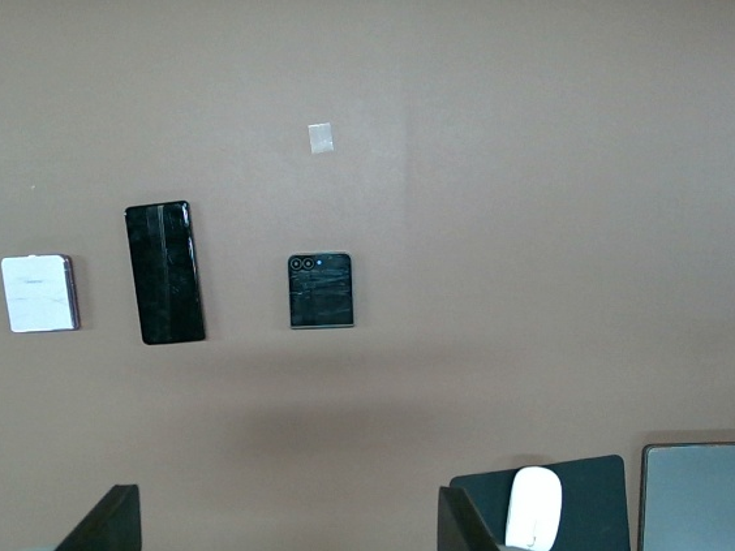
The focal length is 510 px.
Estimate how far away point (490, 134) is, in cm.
54.1
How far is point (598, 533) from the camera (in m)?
0.596
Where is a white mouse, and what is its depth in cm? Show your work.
Pixel: (536, 509)
Edges: (528, 549), (542, 466)
Size in pixels = √((542 − 528)² + (549 − 466)²) = 84 px
Actual size ≈ 10.1 cm
Depth = focal length × actual size / size in pixels = 510 × 10.1 / 84 = 61.3 cm
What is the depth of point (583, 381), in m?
0.577
